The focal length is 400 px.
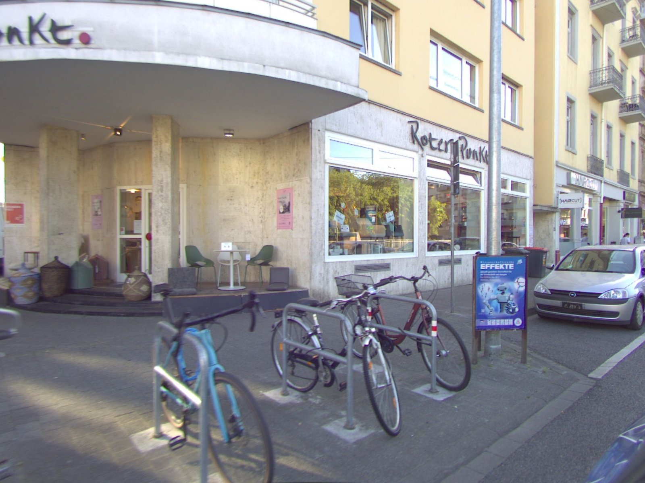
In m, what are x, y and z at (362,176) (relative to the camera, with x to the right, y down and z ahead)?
(1.68, -2.68, 17.06)

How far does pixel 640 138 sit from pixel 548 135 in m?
15.6

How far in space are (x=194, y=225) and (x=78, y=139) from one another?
11.5 ft

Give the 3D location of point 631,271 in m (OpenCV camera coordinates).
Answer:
(5.48, 0.51, 7.29)

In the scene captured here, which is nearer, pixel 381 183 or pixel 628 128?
pixel 381 183

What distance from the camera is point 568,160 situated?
17.4m

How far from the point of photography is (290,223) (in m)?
8.34

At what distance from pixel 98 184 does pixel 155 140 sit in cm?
355

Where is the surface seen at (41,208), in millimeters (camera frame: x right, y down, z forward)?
(-5711, -652, 7958)

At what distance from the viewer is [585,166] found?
19345 mm

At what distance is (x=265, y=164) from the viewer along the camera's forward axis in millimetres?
9030

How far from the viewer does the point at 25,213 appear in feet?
32.4

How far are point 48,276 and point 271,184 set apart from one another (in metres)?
4.73

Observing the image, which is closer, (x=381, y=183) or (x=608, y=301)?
(x=608, y=301)

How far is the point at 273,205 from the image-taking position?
880cm

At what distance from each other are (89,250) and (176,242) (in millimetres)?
3899

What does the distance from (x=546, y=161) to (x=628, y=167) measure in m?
12.5

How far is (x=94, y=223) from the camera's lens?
9911 mm

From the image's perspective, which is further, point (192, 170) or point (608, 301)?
point (192, 170)

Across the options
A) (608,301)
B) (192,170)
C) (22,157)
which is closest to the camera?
(608,301)

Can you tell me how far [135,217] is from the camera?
924 cm

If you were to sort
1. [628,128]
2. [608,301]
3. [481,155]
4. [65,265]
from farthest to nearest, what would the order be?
[628,128] > [481,155] > [65,265] > [608,301]

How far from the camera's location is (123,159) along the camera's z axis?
928 cm
